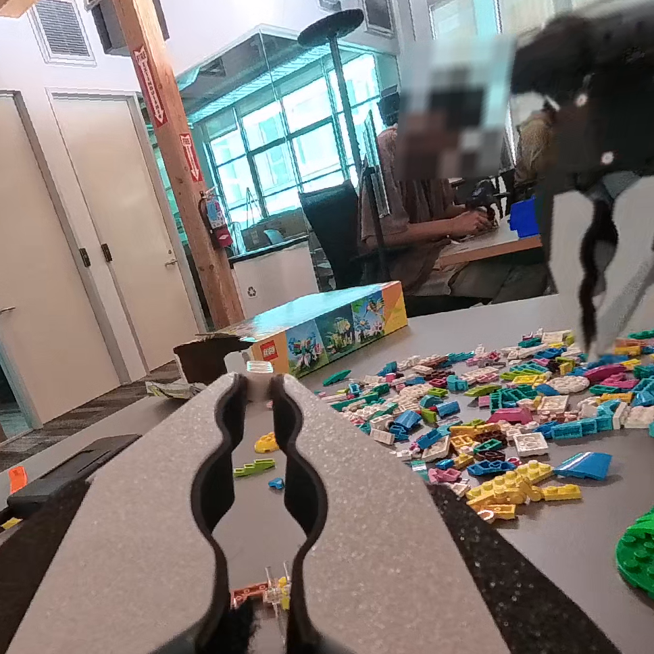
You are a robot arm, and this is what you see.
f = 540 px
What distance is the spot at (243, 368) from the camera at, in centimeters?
60.7 cm

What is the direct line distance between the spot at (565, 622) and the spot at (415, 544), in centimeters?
2.2 cm

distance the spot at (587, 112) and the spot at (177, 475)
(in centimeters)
37.2 cm

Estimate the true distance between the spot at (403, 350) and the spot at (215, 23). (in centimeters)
513.6 cm

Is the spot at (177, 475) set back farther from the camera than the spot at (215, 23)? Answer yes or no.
No

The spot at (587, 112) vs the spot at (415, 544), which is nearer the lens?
The spot at (415, 544)

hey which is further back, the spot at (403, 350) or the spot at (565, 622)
The spot at (403, 350)

